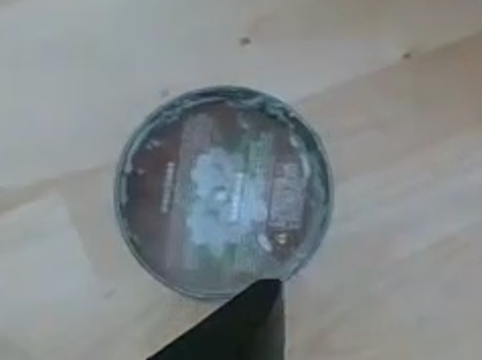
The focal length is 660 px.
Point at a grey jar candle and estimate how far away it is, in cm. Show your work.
Location: (223, 193)
Opposite edges: (117, 223), (324, 159)
Apparent size = √((324 - 117)² + (223 - 159)²) = 217 px
True size ≈ 7.6 cm
Depth = focal length × true size / apparent size = 660 × 7.6 / 217 = 23.1 cm
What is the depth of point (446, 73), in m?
0.35
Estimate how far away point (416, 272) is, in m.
0.33
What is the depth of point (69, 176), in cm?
30.6
